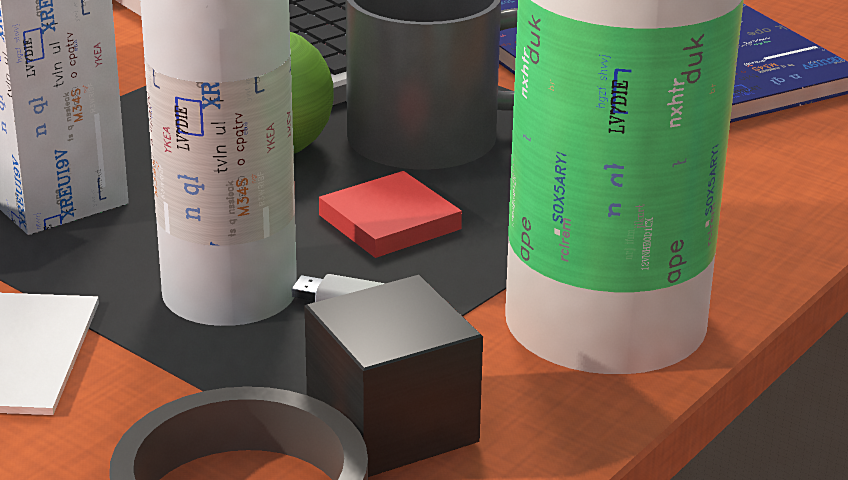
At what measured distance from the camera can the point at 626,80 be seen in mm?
657

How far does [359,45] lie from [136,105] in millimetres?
148

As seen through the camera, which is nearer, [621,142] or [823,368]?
[621,142]

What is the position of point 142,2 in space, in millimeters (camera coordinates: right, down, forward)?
(-113, -96, 700)

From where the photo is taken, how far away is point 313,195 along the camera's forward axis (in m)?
0.854

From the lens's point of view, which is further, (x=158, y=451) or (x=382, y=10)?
(x=382, y=10)

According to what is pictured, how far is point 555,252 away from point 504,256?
0.331 feet

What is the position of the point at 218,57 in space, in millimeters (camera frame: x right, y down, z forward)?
(-81, -72, 688)

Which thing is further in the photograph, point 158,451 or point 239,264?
point 239,264

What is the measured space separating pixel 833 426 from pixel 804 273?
864 millimetres

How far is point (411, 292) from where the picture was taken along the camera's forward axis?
26.74 inches

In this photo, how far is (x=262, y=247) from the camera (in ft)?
2.420

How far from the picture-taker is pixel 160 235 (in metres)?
0.747

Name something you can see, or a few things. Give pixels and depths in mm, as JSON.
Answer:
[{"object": "mug", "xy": [424, 80], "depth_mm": 855}, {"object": "tile", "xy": [390, 213], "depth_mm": 818}]

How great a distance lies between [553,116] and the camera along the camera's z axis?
678mm

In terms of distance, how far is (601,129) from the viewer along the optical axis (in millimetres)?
669

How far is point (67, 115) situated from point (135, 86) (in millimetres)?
165

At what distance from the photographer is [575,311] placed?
71.2 cm
